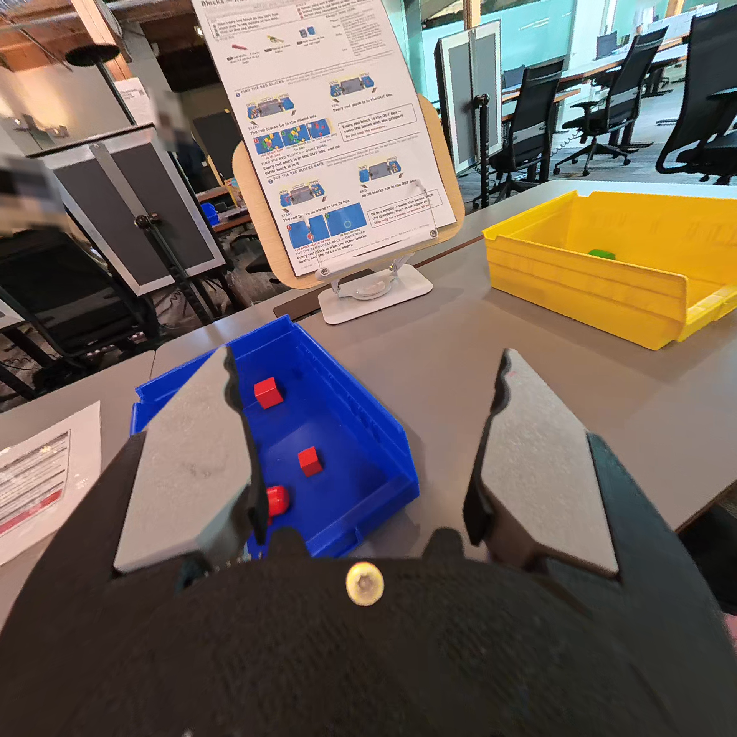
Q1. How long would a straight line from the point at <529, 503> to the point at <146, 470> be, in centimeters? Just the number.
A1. 8.7

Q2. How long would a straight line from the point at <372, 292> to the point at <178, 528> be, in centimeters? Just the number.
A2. 60.8

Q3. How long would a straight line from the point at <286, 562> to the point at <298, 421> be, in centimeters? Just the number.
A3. 37.6

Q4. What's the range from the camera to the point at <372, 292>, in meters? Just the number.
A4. 0.637

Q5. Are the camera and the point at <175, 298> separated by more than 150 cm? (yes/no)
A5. Yes.

